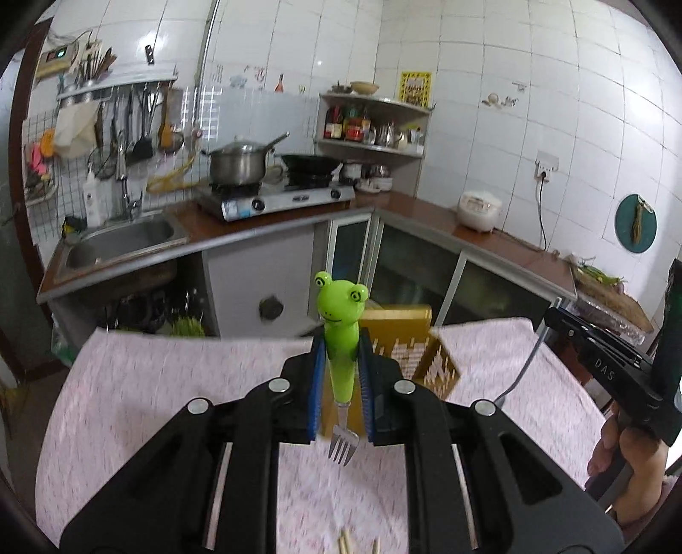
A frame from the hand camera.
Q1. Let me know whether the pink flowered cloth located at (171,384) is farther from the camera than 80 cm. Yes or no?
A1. no

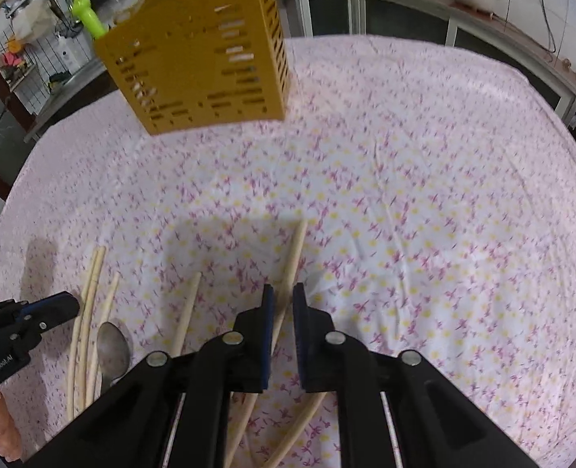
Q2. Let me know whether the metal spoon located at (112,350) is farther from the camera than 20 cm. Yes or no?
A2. no

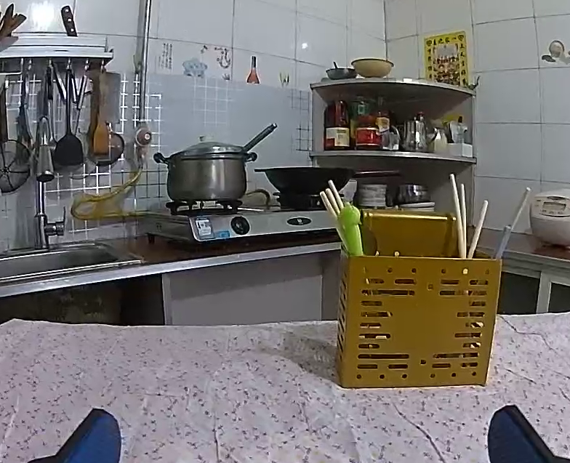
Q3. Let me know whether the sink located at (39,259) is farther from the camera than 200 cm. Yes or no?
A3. no

